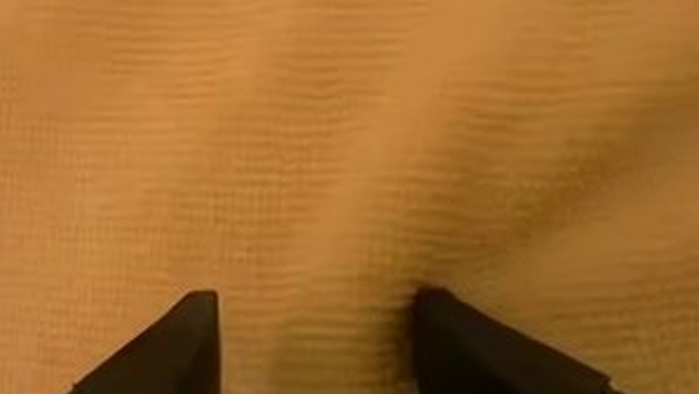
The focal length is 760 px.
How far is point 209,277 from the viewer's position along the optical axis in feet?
0.40

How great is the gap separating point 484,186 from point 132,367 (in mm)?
61

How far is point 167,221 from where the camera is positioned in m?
0.12

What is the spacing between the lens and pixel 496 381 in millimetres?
81

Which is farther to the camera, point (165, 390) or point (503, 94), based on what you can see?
point (503, 94)

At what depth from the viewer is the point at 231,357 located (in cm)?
11.7

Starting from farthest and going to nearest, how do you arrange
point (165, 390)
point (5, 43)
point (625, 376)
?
point (5, 43), point (625, 376), point (165, 390)

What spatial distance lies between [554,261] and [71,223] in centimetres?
7.9

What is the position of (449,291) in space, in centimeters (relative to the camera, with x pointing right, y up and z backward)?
(1.3, -1.3, -10.8)

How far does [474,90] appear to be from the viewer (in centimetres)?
11.8

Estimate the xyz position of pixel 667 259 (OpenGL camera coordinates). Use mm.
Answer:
(44, -9, -112)

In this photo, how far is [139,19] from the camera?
0.441 ft

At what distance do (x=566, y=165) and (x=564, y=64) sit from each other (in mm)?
15

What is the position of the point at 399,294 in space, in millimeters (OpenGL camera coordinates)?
(7, -15, -116)

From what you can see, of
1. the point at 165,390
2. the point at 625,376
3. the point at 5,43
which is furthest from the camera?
the point at 5,43

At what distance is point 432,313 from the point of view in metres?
0.10

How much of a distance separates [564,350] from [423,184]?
0.03m

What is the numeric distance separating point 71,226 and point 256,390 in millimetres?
44

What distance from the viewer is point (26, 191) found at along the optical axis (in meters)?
0.13

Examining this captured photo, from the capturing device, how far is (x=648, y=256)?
11.2 centimetres

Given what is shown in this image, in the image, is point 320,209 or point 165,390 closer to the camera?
point 165,390

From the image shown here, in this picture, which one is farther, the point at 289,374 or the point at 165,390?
the point at 289,374

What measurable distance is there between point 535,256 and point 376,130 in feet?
0.10
